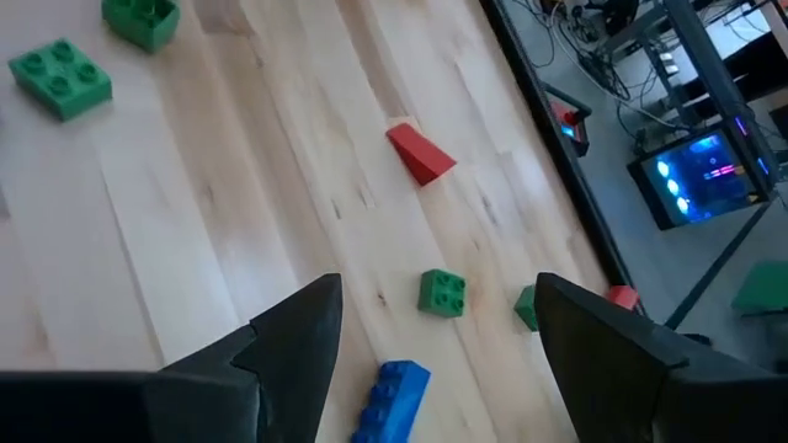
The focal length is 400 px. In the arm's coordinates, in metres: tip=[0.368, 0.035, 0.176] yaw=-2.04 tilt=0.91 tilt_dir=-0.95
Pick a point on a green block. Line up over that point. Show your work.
Green block: at (442, 293)
Spot straight below the gripper: (267, 353)
Error right in the picture: about 0.125 m
Error up in the picture: about 0.050 m
Picture right, in the arm's axes = (cos(yaw), sin(yaw)) = (cos(-2.04), sin(-2.04)) = (-0.452, -0.892)
Picture up, in the arm's axes = (-sin(yaw), cos(yaw)) = (0.892, -0.452)
Move = error right * picture right + error up * picture up = 0.125 * (-0.452, -0.892) + 0.050 * (0.892, -0.452) = (-0.012, -0.134) m
Target = tip + move = (0.368, 0.035) + (-0.012, -0.134) = (0.356, -0.099) m
Distance to move = sqrt((-0.012)^2 + (-0.134)^2) = 0.135 m
Already lined up (within 0.02 m)? 0.135 >= 0.02, so no
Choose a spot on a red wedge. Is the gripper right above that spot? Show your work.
Red wedge: at (420, 150)
Spot straight below the gripper: (267, 353)
Error right in the picture: about 0.107 m
Error up in the picture: about 0.179 m
Picture right, in the arm's axes = (cos(yaw), sin(yaw)) = (cos(-2.04), sin(-2.04)) = (-0.452, -0.892)
Picture up, in the arm's axes = (-sin(yaw), cos(yaw)) = (0.892, -0.452)
Move = error right * picture right + error up * picture up = 0.107 * (-0.452, -0.892) + 0.179 * (0.892, -0.452) = (0.111, -0.176) m
Target = tip + move = (0.368, 0.035) + (0.111, -0.176) = (0.479, -0.141) m
Distance to move = sqrt(0.111^2 + (-0.176)^2) = 0.208 m
Lined up (within 0.02 m)? 0.208 >= 0.02, so no
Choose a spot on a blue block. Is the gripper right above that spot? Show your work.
Blue block: at (394, 388)
Spot straight below the gripper: (267, 353)
Error right in the picture: about 0.079 m
Error up in the picture: about -0.021 m
Picture right, in the arm's axes = (cos(yaw), sin(yaw)) = (cos(-2.04), sin(-2.04)) = (-0.452, -0.892)
Picture up, in the arm's axes = (-sin(yaw), cos(yaw)) = (0.892, -0.452)
Move = error right * picture right + error up * picture up = 0.079 * (-0.452, -0.892) + (-0.021) * (0.892, -0.452) = (-0.054, -0.061) m
Target = tip + move = (0.368, 0.035) + (-0.054, -0.061) = (0.314, -0.026) m
Distance to move = sqrt((-0.054)^2 + (-0.061)^2) = 0.081 m
Lined up (within 0.02 m)? 0.081 >= 0.02, so no
